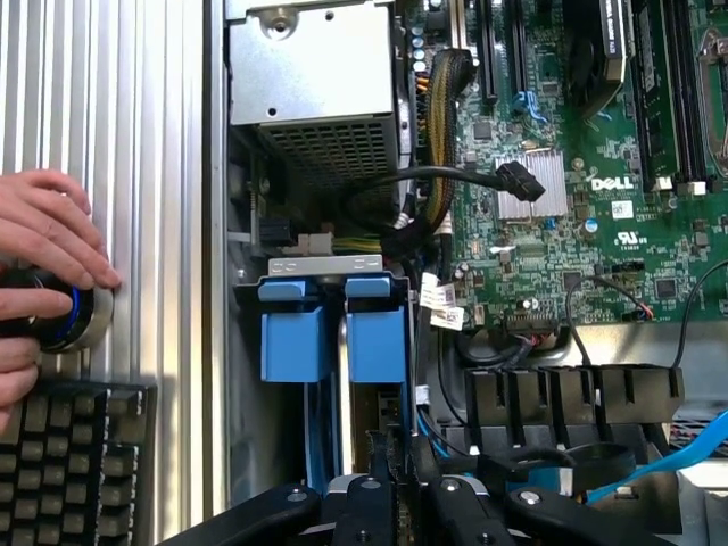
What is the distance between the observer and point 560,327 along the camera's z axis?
0.954 ft

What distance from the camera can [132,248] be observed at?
1.147 feet

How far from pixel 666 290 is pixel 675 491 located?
134 millimetres

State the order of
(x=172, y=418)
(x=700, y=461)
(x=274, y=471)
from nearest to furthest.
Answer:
(x=700, y=461) → (x=274, y=471) → (x=172, y=418)

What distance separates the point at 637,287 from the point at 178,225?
1.086 feet

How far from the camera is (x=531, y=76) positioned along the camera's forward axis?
30.7cm

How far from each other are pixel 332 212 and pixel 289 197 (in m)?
0.075

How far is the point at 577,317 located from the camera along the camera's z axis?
29.0cm

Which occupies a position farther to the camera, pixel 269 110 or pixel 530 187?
pixel 530 187

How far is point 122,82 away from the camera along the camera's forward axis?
1.197ft

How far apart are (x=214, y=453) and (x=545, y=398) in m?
0.154

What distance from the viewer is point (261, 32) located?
172 mm

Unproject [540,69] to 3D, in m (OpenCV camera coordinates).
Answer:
(0.123, -0.144, 0.307)

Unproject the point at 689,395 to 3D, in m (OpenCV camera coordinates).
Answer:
(0.214, 0.077, 0.290)

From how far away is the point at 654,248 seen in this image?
28.9 cm

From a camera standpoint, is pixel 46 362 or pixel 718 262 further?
pixel 46 362

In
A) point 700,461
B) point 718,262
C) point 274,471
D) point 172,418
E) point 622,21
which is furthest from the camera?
point 172,418

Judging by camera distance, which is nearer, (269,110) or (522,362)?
(269,110)

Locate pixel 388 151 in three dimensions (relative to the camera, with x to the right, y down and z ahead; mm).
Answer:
(11, -56, 198)

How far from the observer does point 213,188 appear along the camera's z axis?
16.3 cm

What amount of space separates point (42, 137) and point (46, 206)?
0.344 ft

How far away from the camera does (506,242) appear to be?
298mm

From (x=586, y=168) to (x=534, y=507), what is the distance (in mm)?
265
